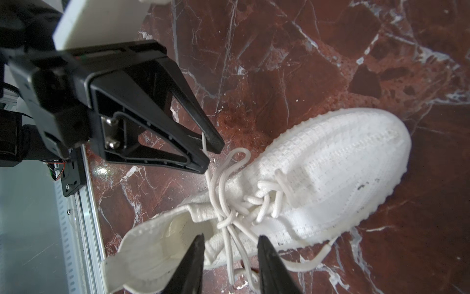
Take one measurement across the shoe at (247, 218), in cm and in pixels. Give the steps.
Real size ≈ 22.7 cm
Endpoints: (103, 277), (408, 154)
Size in the image = √((408 - 103)² + (277 - 154)²) = 329 px
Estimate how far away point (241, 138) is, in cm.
20.0
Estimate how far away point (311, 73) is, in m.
0.172
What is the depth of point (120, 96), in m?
0.095
